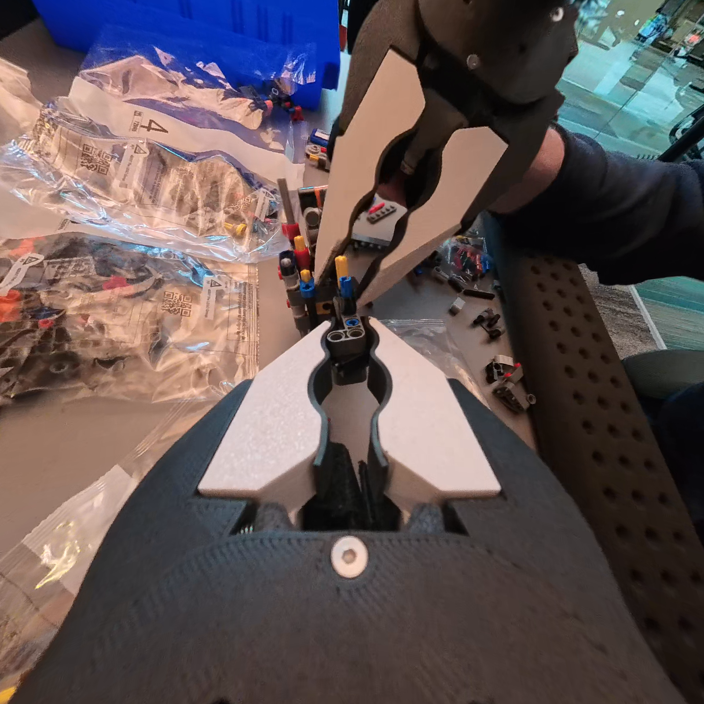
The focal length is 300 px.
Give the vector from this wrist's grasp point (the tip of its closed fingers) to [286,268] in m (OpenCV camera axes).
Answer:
(-0.031, -0.023, -0.014)

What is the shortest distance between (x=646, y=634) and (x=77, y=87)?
1.683 ft

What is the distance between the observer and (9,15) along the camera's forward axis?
287 millimetres

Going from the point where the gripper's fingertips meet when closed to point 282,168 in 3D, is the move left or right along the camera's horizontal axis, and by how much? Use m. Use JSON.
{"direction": "left", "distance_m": 0.066}

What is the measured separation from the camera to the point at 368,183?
0.424 ft

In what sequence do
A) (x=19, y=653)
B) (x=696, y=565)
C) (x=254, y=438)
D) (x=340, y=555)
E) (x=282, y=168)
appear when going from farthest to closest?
(x=282, y=168) > (x=696, y=565) > (x=19, y=653) > (x=254, y=438) > (x=340, y=555)

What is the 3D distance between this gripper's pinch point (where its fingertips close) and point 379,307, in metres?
0.097

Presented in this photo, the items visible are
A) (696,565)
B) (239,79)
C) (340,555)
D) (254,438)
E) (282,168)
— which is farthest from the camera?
(239,79)

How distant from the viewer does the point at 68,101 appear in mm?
218

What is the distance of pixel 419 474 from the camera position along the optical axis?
0.216 feet

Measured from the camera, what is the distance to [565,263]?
299 millimetres

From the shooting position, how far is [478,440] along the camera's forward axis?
74 mm

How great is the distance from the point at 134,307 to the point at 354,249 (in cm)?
17.0

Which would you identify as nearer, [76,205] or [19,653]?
[19,653]

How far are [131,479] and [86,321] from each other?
93mm

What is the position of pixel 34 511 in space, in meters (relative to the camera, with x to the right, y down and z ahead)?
(-0.145, 0.073, 0.135)

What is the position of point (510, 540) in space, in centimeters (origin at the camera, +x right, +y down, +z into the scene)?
(3.0, 3.5, 5.5)

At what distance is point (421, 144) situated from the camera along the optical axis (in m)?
0.151

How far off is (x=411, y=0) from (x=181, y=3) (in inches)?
11.72

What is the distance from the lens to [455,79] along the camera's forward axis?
132 mm

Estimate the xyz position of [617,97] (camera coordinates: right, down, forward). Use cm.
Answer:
(267.8, -256.7, 297.7)

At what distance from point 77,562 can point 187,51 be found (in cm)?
41.8

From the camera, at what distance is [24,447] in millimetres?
145

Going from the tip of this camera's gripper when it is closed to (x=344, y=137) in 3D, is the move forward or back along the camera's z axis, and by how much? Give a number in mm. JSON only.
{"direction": "back", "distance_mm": 26}

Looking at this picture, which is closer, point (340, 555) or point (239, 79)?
point (340, 555)

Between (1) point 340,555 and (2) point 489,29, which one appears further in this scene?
(2) point 489,29
